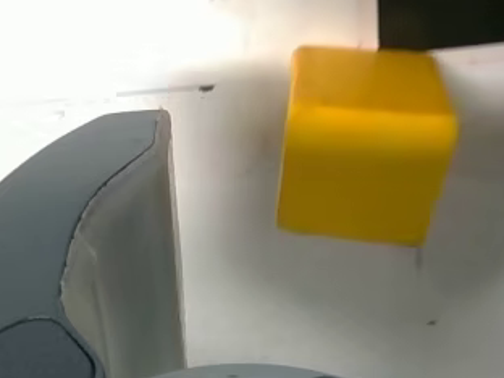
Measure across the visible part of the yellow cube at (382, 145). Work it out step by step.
Real size ≈ 3.8 cm
Edge pixels: (285, 136), (452, 153)
Apparent size = sqrt((452 - 285)^2 + (153 - 136)^2) = 168 px
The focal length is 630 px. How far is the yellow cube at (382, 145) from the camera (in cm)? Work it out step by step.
Distance = focal length * real size / apparent size = 630 * 3.8 / 168 = 14.2 cm
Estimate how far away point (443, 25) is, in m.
0.176
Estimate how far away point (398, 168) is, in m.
0.150
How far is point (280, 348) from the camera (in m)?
0.258
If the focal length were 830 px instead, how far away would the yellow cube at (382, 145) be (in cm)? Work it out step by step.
Distance = focal length * real size / apparent size = 830 * 3.8 / 168 = 18.8 cm
